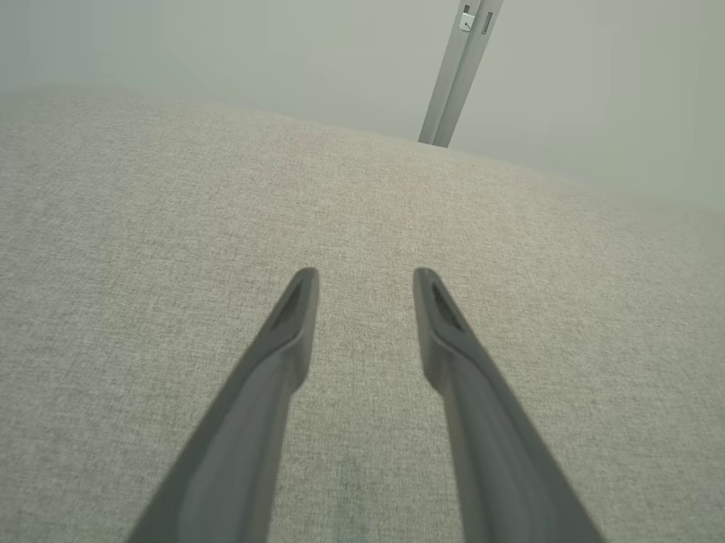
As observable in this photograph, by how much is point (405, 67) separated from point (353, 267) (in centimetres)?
51.4

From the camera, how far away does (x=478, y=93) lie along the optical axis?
0.649 metres

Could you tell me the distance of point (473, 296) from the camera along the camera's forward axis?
0.761 ft

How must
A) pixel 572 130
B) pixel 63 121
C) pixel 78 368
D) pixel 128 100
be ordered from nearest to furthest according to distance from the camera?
pixel 78 368 < pixel 63 121 < pixel 128 100 < pixel 572 130

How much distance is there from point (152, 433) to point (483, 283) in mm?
199

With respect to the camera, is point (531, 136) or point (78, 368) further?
point (531, 136)

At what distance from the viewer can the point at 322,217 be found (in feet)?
0.851

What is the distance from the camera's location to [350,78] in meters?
0.611

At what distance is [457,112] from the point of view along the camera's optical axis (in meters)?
0.670

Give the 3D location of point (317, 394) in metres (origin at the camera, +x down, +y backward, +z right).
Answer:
(0.056, -0.168, -0.020)

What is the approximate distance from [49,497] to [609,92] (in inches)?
34.73

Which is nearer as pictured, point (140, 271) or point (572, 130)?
point (140, 271)

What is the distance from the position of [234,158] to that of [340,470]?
24.4 centimetres

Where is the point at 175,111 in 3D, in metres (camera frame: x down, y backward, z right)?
(-0.151, -0.337, -0.176)

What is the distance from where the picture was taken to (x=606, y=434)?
18.5 centimetres

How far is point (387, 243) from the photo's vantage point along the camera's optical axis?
0.253 metres

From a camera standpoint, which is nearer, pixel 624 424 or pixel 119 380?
pixel 119 380

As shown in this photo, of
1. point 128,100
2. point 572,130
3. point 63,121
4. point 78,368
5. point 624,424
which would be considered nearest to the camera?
point 78,368

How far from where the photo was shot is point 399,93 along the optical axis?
0.640 m

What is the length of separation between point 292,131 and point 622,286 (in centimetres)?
31.2

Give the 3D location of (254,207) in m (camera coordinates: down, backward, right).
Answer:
(-0.044, -0.251, -0.073)

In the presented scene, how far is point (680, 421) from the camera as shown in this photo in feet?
0.654

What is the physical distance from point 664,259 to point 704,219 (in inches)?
7.06
